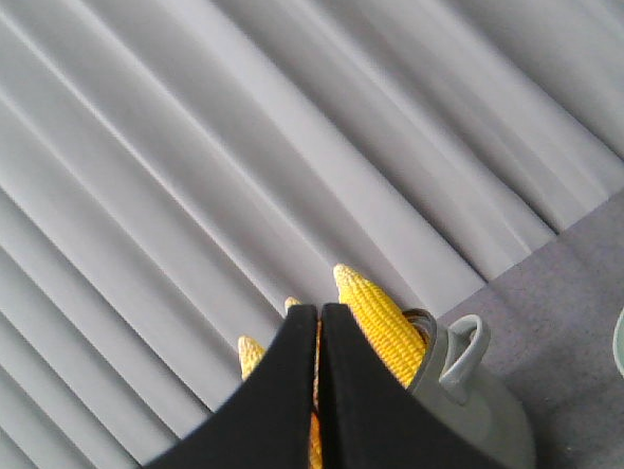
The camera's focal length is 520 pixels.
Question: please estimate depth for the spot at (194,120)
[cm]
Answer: 83.7 centimeters.

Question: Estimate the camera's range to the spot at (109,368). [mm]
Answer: I'd say 1132 millimeters.

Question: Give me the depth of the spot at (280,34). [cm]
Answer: Around 79.3 centimeters.

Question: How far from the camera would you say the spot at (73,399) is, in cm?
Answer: Close to 119.0 centimeters.

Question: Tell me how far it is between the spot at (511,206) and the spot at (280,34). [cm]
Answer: It's about 43.2 centimeters.

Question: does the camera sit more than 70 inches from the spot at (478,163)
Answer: No.

